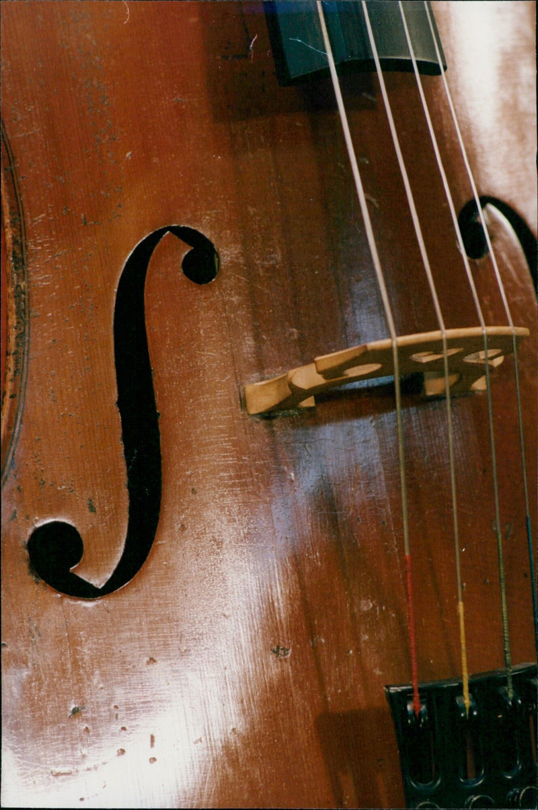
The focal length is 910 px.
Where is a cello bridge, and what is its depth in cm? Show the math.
Pixel: (383, 366)
Edge pixels: (245, 394), (526, 334)
Size in the image = √((526 − 245)² + (394 − 334)²) = 287 px
Real size ≈ 9.8 cm
Depth = focal length × real size / size in the image = 910 × 9.8 / 287 = 31.1 cm
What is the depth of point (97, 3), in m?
0.35
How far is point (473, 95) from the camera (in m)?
0.38
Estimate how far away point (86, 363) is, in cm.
33.3
